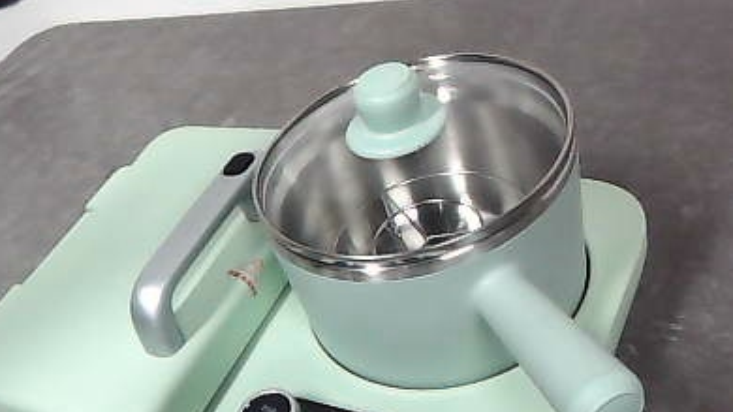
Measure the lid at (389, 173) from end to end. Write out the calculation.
Real span ~ 15.3 cm
Edge pixels: (265, 223), (568, 103)
Span in the image = sqrt((568 - 265)**2 + (223 - 103)**2) = 326 px
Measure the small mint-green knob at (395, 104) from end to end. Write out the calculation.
Real span ~ 4.2 cm
Edge pixels: (395, 63), (395, 157)
Span in the image = 157 - 63 = 94 px
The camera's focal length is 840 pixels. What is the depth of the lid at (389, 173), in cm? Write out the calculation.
Depth = focal length * real span / span in the image = 840 * 15.3 / 326 = 39.4 cm
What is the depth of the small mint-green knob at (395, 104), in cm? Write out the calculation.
Depth = focal length * real span / span in the image = 840 * 4.2 / 94 = 37.5 cm
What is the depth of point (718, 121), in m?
0.564
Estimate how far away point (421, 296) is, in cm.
37.6
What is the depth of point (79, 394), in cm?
46.3
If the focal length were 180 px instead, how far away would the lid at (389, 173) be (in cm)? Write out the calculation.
Depth = focal length * real span / span in the image = 180 * 15.3 / 326 = 8.4 cm
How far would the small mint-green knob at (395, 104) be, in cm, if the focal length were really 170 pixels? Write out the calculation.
Depth = focal length * real span / span in the image = 170 * 4.2 / 94 = 7.6 cm
